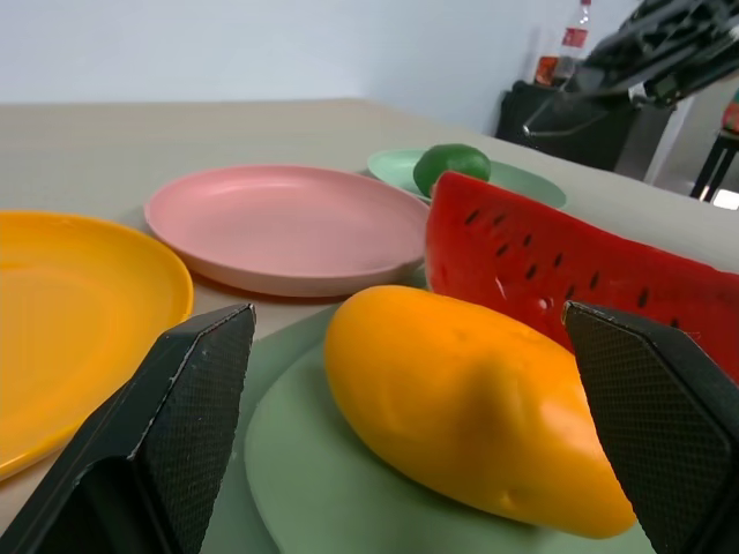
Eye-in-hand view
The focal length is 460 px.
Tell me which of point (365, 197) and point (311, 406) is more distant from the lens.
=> point (365, 197)
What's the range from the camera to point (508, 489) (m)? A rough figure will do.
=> 0.12 metres
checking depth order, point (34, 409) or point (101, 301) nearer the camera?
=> point (34, 409)
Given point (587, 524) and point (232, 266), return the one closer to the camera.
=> point (587, 524)
